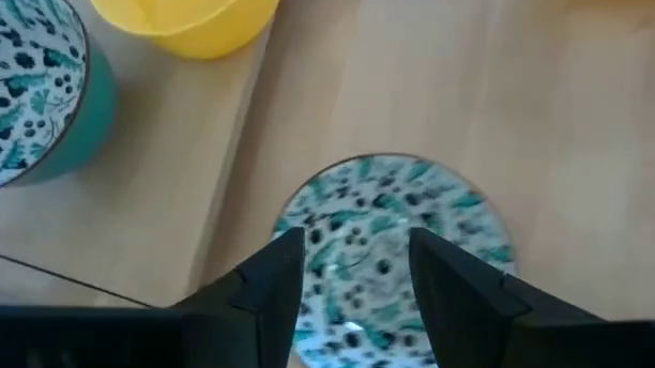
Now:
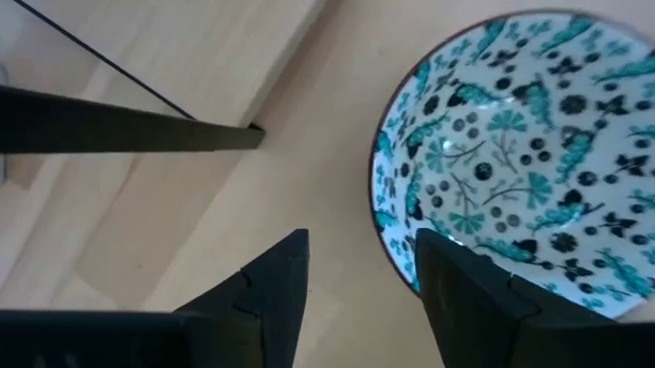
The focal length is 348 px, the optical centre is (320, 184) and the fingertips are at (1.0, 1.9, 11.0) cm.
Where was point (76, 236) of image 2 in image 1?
out of view
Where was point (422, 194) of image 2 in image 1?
[341, 301]
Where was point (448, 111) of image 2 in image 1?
[336, 234]
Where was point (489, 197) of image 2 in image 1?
[396, 284]
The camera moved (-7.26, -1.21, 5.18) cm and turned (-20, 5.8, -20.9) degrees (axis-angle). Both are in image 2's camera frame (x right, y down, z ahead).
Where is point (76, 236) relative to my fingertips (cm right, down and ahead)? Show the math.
Same point in image 1: out of view, so can't triangulate
Depth ≈ 19.6 cm
Right of the camera ≈ -13.9 cm
Down from the camera ≈ 3.0 cm
Offset = (right, down, depth) − fingertips = (-13.9, 3.0, 19.6) − (1.0, 1.9, 11.0) = (-14.9, 1.1, 8.6) cm
Between the fingers? no
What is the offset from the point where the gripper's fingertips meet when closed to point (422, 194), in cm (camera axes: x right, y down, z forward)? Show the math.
Same point in image 1: (341, 301)
Lens distortion: small
Without the rotation = (341, 301) rotated by (20, -5.8, 20.9) degrees = (286, 172)
Disparity in x = 286 − 422 = -136 px
Pixels from centre = 286 − 320 = -34 px
Depth = (focal length × move right − pixels from centre × move ahead) / disparity = (348 × (-7.26) − (-34) × 5.18) / (-136) = (-2526.48 − (-176.12)) / (-136) = -2350.36 / (-136) = 17.3 cm
Right of the camera = (x − centre x) × depth / focal length = (422 − 320) × 17.3 / 348 = 5.1 cm
Down from the camera = (y − centre y) × depth / focal length = (194 − 184) × 17.3 / 348 = 0.5 cm
Offset = (right, down, depth) − fingertips = (5.1, 0.5, 17.3) − (1.0, 1.9, 11.0) = (4.1, -1.4, 6.3) cm
Between the fingers? no
